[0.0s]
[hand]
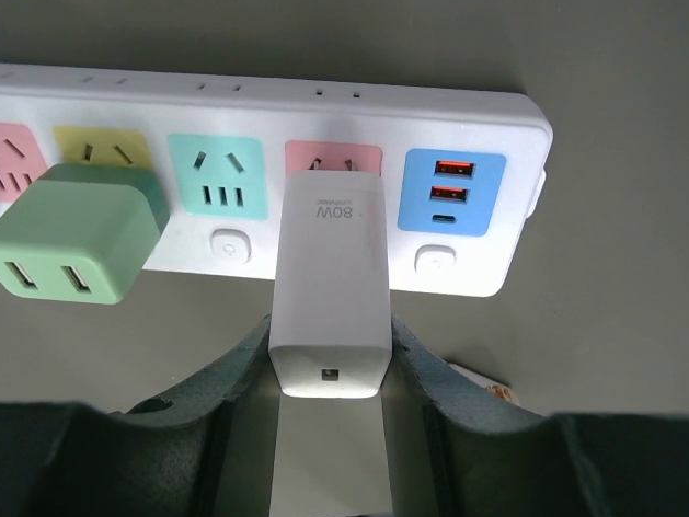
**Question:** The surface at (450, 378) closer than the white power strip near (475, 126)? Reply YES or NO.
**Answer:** YES

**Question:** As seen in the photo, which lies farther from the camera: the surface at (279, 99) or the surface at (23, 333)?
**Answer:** surface at (23, 333)

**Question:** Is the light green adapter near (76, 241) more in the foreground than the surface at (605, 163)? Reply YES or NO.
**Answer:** YES

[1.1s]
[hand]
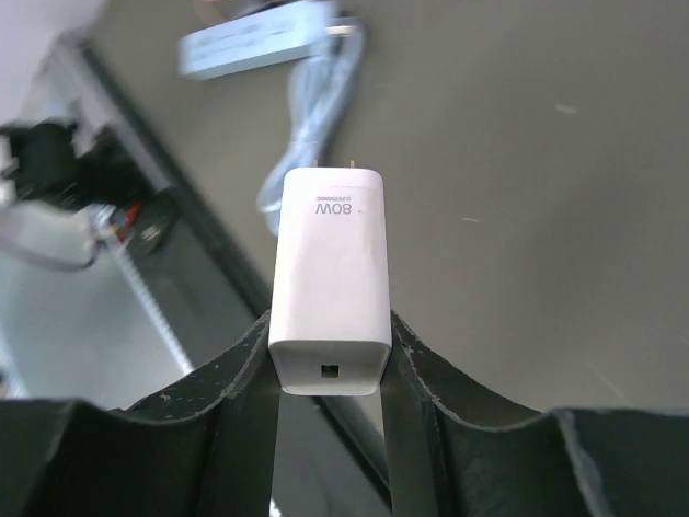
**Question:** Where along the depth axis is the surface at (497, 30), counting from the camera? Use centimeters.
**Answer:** 34.2

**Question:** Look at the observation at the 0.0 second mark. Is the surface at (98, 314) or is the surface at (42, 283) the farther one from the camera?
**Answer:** surface at (98, 314)

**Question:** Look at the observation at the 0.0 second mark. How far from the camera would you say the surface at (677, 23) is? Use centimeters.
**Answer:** 14.0

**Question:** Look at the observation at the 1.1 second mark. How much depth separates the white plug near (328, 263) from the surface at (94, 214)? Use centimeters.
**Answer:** 49.4

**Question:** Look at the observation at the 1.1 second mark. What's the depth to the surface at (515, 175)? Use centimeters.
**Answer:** 33.6

